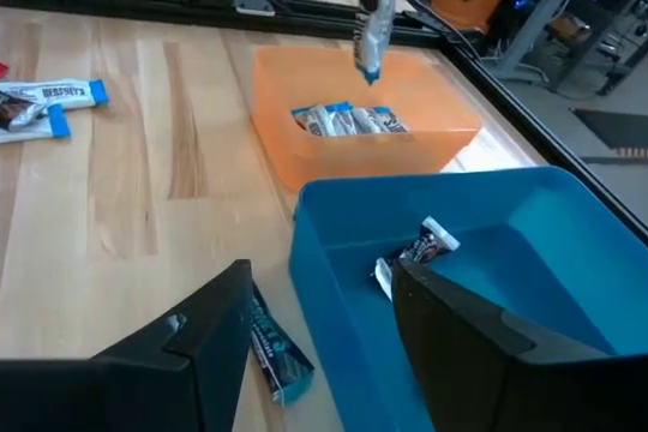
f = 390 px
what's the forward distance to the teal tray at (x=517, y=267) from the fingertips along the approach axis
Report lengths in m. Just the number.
0.201

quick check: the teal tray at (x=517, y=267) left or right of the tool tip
right

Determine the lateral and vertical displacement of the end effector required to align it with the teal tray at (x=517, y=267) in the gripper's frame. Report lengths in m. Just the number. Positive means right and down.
0.179, 0.104

